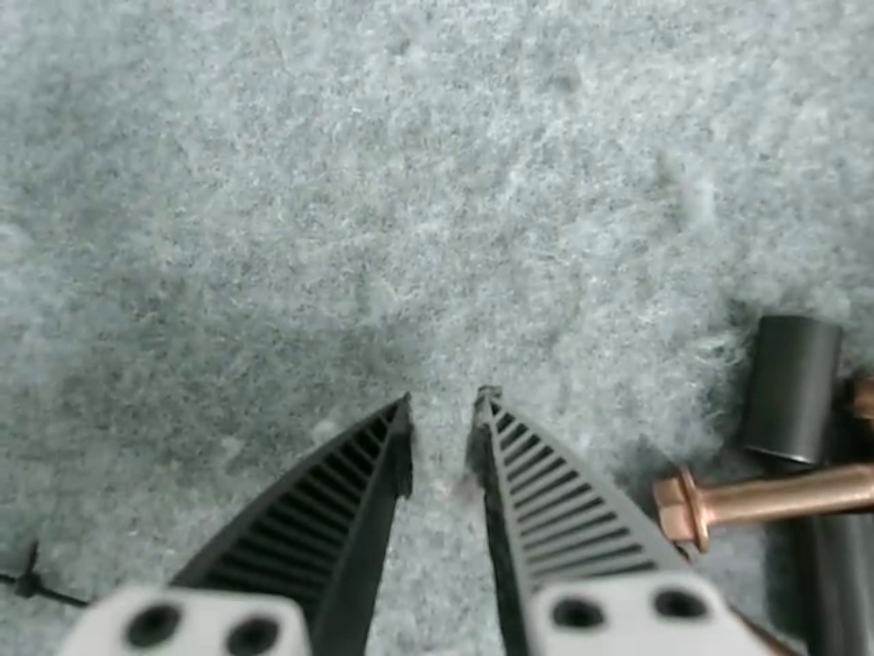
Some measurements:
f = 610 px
Estimate, in the real 3D scene, the distance from the bolt near x=766, y=499 to the sleeve near x=792, y=390. I need it in centimeters. -> 2.5
What's the biggest dimension of the sleeve, in centimeters? -> 3.3
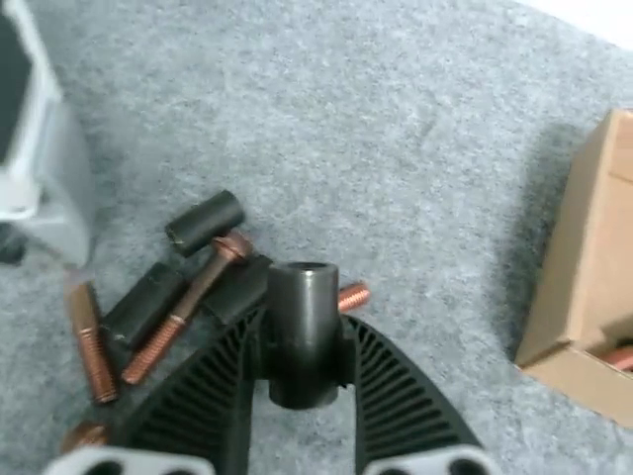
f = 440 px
Estimate, in the real 3D scene, the distance from the black sleeve near x=302, y=297 to the loose bolts near x=193, y=297. I need it in centimeters. -> 8.8
What's the biggest dimension of the loose sleeves, in centimeters? -> 3.4
